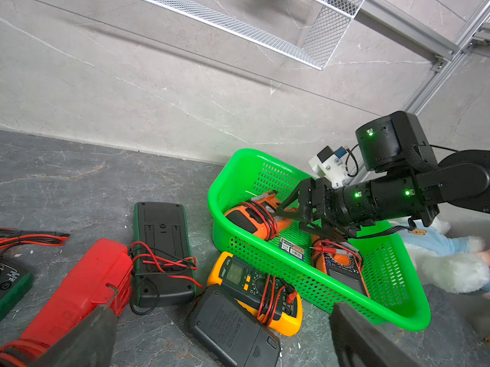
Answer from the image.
the multimeter seen at (242, 280) distance from fingertips (centimetres) = 26
the green basket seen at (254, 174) sideways distance from gripper (centimetres; positive means right) = 7
fingertip approach distance the green basket (centimetres) = 43
